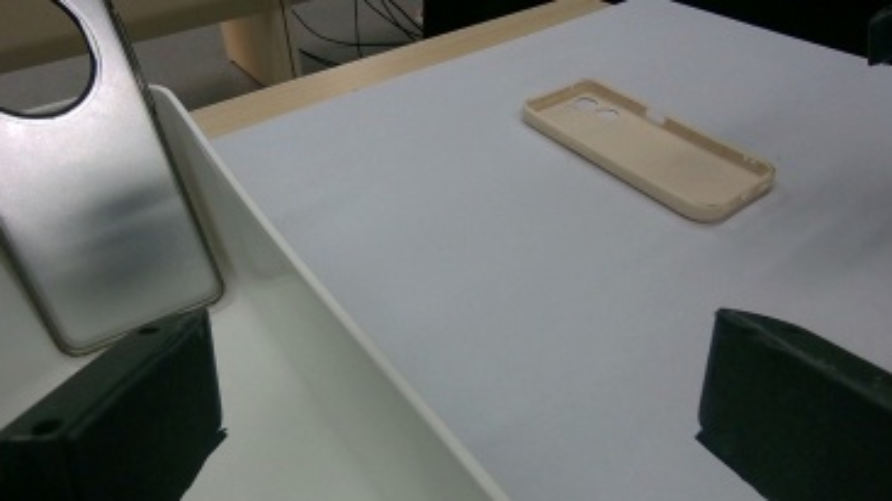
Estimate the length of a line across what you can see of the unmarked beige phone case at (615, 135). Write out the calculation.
Physical size ~ 17.2 cm
Endpoints: (536, 98), (751, 201)
Size in the image = sqrt((751 - 536)**2 + (201 - 98)**2) = 238 px
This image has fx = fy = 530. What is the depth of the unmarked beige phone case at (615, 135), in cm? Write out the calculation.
Depth = focal length * physical size / size in the image = 530 * 17.2 / 238 = 38.3 cm
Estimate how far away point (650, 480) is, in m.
0.206
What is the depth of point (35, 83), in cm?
202.3
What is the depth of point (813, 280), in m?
0.284
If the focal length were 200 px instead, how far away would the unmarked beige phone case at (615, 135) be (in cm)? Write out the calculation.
Depth = focal length * physical size / size in the image = 200 * 17.2 / 238 = 14.5 cm
